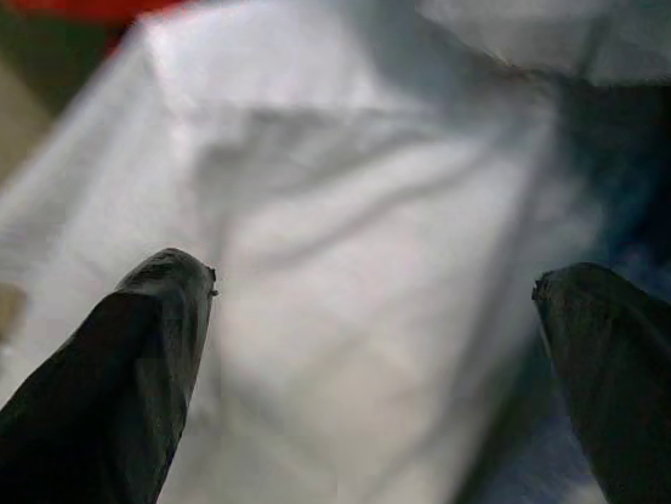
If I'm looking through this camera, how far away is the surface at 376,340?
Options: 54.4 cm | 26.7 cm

26.7 cm

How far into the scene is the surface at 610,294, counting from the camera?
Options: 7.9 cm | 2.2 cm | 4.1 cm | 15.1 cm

7.9 cm

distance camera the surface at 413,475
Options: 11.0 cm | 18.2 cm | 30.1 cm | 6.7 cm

30.1 cm

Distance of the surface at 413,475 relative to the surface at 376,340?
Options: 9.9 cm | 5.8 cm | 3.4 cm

9.9 cm

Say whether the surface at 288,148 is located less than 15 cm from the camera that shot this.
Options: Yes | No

No

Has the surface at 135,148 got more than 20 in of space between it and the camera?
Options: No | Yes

No

